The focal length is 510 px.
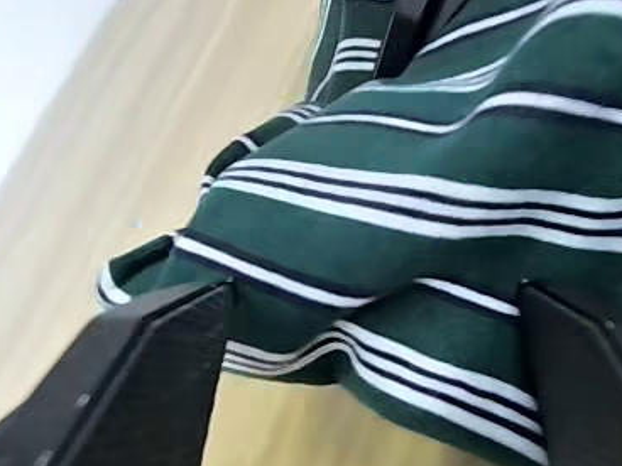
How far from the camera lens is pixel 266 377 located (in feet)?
0.38

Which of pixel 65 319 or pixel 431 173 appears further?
pixel 65 319

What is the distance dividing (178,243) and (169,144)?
0.663ft

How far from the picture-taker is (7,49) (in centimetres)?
64.6

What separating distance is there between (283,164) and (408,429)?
0.06 meters

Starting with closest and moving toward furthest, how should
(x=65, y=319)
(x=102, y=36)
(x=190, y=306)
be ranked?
(x=190, y=306), (x=65, y=319), (x=102, y=36)

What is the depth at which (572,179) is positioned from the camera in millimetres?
89

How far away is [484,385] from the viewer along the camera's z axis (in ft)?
0.29

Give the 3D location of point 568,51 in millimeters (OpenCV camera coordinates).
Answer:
(46, -32, 87)

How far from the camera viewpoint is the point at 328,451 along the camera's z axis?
0.12 meters

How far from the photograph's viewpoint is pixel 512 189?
92mm

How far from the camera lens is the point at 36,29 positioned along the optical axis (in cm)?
66.0

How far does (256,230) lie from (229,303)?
0.057 feet

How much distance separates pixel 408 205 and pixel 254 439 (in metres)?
0.08

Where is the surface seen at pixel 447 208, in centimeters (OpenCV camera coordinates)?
(2.6, -0.5, 9.6)

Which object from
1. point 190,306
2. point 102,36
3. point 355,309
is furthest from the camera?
point 102,36

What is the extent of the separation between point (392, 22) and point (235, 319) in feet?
0.29

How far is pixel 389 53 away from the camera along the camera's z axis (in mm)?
137

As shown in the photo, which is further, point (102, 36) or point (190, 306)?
point (102, 36)

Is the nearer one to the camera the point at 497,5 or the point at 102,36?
the point at 497,5

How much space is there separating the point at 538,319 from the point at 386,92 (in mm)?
62

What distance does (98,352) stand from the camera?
6.9 cm

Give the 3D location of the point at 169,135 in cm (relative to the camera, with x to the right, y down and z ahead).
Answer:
(-8.1, -5.7, 31.0)
